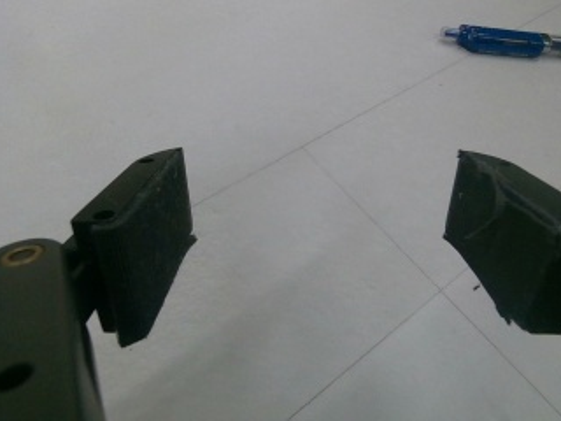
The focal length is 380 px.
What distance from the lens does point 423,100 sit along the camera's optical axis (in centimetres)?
20.8

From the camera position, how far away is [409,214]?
169 mm

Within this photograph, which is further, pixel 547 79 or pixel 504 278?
pixel 547 79

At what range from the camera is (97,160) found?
185 millimetres

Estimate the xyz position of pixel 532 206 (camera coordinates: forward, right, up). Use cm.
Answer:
(7.6, 5.2, 0.1)

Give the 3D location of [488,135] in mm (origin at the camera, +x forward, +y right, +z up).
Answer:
(194, 109, 39)

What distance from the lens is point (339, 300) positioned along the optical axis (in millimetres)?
148

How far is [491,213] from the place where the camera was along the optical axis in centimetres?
8.8

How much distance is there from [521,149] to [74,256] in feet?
0.664

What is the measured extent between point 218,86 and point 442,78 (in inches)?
5.10

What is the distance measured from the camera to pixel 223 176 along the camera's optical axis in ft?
0.592

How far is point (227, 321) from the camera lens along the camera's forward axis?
14.4cm

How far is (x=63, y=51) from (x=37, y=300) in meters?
0.218

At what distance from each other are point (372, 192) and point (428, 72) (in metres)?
0.096

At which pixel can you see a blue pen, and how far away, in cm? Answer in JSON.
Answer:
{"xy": [544, 44], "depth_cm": 22.3}

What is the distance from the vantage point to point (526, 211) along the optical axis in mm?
77

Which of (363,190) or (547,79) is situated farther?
(547,79)

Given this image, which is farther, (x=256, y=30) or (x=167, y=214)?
(x=256, y=30)
